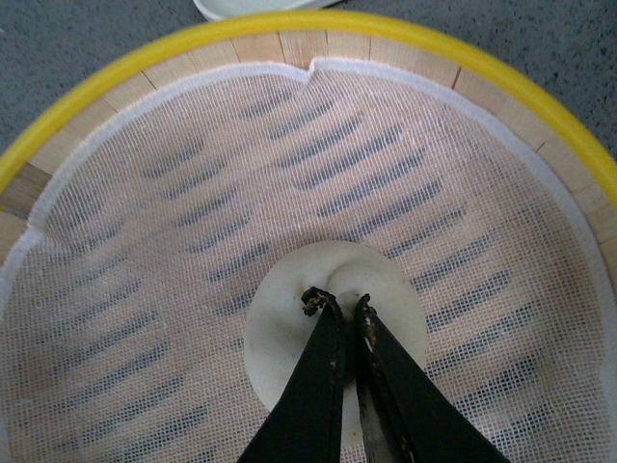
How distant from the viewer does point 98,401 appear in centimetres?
13.6

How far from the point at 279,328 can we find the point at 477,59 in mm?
101

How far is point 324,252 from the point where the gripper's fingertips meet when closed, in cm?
1.9

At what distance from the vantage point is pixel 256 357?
103mm

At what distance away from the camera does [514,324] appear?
0.414 ft

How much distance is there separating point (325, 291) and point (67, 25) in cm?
25.2

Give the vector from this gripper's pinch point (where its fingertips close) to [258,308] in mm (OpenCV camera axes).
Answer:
(-23, -2, 4)

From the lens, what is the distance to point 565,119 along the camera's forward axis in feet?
0.349

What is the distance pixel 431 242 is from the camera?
0.460 feet

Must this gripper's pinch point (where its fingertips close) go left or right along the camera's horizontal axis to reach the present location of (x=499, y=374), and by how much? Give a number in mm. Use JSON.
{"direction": "right", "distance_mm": 52}

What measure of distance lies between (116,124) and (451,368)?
0.148m

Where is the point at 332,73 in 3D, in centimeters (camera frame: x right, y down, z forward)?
(0.9, -6.3, 14.7)

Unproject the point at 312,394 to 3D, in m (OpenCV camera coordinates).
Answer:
(0.001, 0.027, 0.066)

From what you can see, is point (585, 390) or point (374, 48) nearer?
point (585, 390)

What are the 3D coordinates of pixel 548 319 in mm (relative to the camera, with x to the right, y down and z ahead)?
(76, 26, 122)

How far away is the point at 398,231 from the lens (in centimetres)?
14.3

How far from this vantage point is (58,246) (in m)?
0.148

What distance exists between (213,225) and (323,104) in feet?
0.216

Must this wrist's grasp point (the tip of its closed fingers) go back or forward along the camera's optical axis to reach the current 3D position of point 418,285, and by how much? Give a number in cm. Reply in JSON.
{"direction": "forward", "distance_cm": 3.4}

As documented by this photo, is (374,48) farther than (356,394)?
Yes

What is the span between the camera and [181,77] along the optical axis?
14.3cm

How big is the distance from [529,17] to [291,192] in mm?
153

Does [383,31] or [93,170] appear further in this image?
[93,170]

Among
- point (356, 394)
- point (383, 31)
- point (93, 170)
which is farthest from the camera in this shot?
point (93, 170)

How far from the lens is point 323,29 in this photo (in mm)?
133

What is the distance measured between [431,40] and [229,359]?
4.99 inches

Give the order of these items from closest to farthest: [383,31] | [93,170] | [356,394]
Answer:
[356,394]
[383,31]
[93,170]
